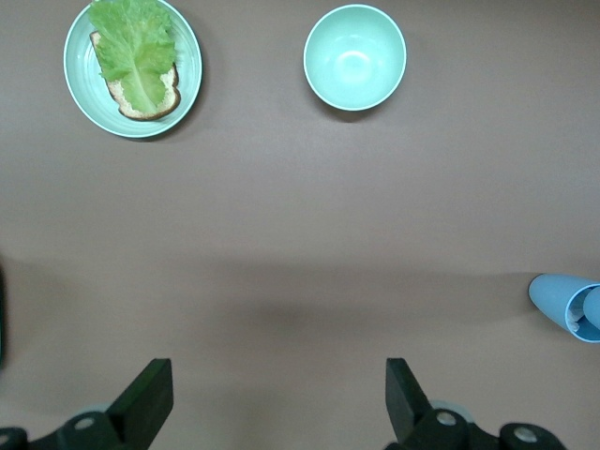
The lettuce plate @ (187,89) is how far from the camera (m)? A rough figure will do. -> 0.53 m
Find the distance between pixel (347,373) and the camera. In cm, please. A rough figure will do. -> 59 cm
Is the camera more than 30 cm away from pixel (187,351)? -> yes
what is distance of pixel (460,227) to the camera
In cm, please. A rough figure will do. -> 55 cm
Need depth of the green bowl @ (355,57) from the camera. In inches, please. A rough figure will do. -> 20 in
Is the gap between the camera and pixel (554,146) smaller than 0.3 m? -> no
